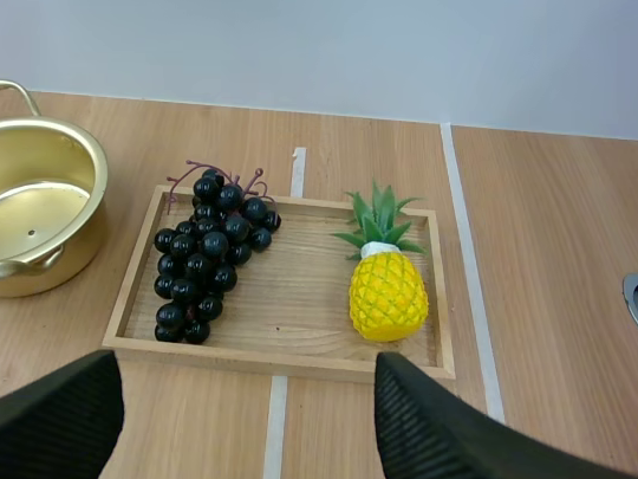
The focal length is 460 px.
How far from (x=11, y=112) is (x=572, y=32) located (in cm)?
59.0

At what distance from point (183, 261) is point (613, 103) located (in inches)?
19.00

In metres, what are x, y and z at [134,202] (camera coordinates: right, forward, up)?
(-0.180, 0.440, 0.036)

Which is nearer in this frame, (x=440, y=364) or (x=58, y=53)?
(x=440, y=364)

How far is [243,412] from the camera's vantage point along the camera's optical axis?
0.335m

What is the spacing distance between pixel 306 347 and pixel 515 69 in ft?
1.168

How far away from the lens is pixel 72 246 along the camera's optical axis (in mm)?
350

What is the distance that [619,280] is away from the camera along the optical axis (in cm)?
43.1

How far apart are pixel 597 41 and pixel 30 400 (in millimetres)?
540

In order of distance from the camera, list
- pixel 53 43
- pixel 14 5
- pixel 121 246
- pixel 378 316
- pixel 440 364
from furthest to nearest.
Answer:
1. pixel 53 43
2. pixel 14 5
3. pixel 121 246
4. pixel 440 364
5. pixel 378 316

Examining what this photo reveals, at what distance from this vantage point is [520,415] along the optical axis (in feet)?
1.152

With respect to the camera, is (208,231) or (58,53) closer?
(208,231)

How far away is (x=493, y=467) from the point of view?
6.2 centimetres

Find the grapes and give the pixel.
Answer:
(202,267)

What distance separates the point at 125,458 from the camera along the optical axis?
310 millimetres

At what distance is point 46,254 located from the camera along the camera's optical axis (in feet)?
1.052

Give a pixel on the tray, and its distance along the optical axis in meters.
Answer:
(297, 284), 0.392 meters

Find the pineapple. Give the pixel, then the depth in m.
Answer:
(389, 295), 0.328 m

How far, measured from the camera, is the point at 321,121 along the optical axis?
52.8cm

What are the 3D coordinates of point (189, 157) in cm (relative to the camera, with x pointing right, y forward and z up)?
(-13.6, 48.1, 8.6)
